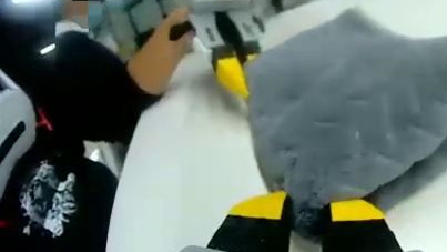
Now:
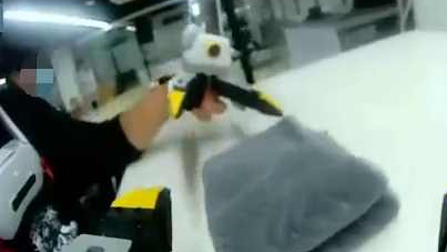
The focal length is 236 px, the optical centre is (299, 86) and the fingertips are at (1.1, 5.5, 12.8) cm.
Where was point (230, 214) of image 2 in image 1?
[296, 119]
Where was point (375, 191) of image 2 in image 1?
out of view
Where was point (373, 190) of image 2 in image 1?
out of view
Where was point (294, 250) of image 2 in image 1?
[406, 157]
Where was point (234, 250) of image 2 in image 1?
[311, 168]
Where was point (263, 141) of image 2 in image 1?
[321, 35]
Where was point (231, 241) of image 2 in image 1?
[304, 156]
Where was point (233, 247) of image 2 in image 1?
[308, 163]
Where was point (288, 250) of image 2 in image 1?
[399, 157]
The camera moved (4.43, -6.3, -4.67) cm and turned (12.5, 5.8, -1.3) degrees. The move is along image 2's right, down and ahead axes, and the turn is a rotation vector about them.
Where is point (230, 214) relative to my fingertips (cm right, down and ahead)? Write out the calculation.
Same point in image 1: (296, 119)
Lens distortion: too large to triangulate
Depth by eye ≈ 18.2 cm
Right of the camera ≈ -6.2 cm
Down from the camera ≈ 11.4 cm
Offset = (right, down, depth) - fingertips = (-6.2, 11.4, 18.2) - (1.1, 5.5, 12.8) = (-7.3, 5.9, 5.4) cm
Between the fingers? no
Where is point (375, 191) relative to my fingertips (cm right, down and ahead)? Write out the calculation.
Same point in image 1: out of view, so can't triangulate
Depth by eye ≈ 16.3 cm
Right of the camera ≈ 5.9 cm
Down from the camera ≈ 8.1 cm
Offset = (right, down, depth) - fingertips = (5.9, 8.1, 16.3) - (1.1, 5.5, 12.8) = (4.8, 2.6, 3.5) cm
Between the fingers? no
